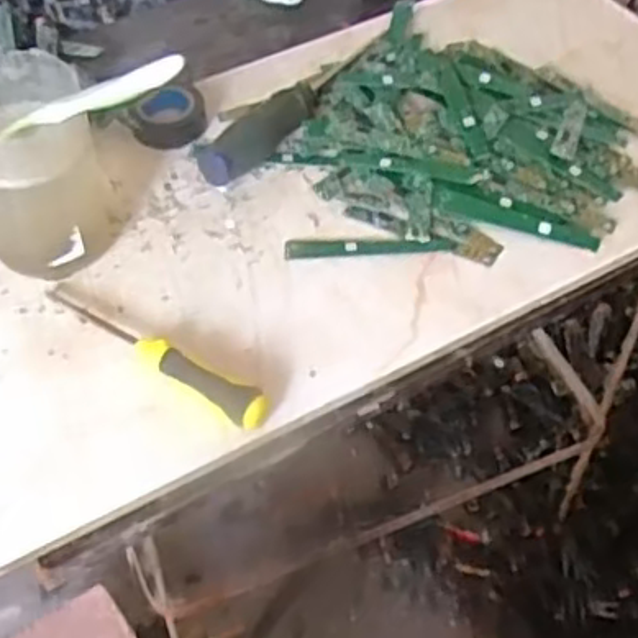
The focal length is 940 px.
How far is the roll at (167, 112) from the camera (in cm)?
63.8
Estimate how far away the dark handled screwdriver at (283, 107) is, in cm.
63.4
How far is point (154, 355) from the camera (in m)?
0.499
